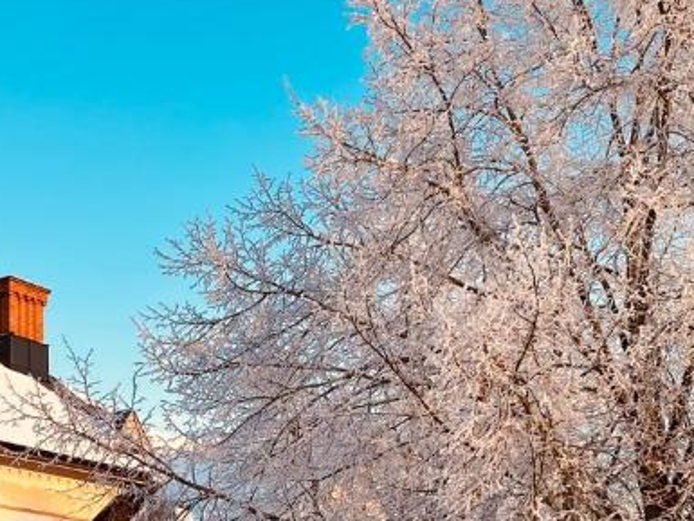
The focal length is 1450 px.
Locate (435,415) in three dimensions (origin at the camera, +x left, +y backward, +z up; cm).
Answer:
(-55, -909, -97)

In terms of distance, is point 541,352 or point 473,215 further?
point 473,215

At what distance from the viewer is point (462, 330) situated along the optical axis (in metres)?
8.26

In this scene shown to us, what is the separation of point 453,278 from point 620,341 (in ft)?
4.44

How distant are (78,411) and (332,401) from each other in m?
1.85

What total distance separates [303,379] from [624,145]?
297 centimetres

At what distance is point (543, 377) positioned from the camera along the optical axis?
8.43m

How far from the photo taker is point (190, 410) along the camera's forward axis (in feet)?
35.9

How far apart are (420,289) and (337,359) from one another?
1.34m

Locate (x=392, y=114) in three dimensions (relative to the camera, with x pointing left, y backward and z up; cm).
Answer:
(-34, -1119, 110)

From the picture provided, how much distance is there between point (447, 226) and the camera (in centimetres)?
1094

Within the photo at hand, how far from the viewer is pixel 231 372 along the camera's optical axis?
35.2 ft

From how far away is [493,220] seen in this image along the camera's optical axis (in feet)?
36.3

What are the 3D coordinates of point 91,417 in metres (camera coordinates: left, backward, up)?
(1.86, -10.41, -1.13)

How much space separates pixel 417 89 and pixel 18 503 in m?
18.4

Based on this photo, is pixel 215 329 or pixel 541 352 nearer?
pixel 541 352

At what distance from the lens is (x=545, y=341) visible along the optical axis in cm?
870

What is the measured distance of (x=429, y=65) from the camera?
35.7 ft

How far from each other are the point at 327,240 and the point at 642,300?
2416mm

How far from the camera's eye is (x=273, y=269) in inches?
426

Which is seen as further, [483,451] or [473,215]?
[473,215]
